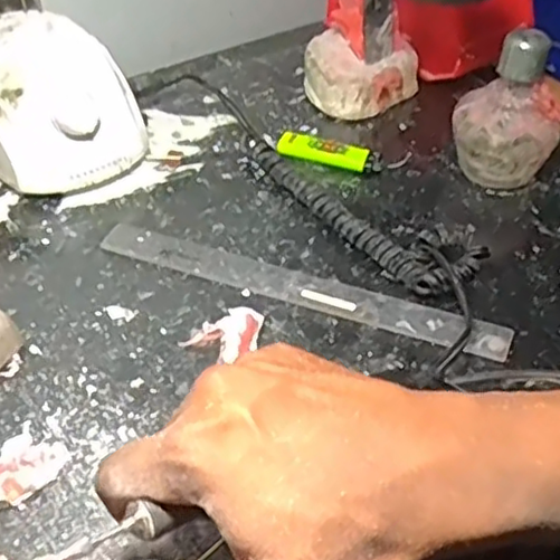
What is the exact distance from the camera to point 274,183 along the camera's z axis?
0.524 m

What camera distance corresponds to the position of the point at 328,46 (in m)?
0.606

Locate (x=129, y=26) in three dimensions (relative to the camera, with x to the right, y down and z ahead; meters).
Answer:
(-0.136, -0.229, 0.665)

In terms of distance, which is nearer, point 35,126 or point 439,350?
point 439,350

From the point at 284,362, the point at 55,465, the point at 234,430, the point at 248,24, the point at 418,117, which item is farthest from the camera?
the point at 248,24

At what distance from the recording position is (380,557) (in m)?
0.245

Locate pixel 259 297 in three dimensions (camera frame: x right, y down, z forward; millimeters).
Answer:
(-12, 11, 449)

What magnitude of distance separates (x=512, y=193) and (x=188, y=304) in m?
0.248

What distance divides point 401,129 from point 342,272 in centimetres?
17.9

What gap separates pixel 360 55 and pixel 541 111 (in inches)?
6.53

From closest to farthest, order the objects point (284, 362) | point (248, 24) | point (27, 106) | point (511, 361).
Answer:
point (284, 362) < point (511, 361) < point (27, 106) < point (248, 24)

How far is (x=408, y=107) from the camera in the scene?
0.616 meters

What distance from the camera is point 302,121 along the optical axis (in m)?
0.588

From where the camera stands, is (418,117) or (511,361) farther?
(418,117)

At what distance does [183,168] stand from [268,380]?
30.9 centimetres

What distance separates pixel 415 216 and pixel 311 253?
0.083m

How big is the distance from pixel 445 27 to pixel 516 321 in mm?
272

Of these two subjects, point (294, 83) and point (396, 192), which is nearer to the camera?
point (396, 192)

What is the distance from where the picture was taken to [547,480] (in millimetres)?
261

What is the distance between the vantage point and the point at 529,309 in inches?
17.55

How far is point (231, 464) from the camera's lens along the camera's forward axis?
244mm

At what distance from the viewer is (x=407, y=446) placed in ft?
0.844

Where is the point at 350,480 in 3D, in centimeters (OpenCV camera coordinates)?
(2.3, 6.6, 24.5)
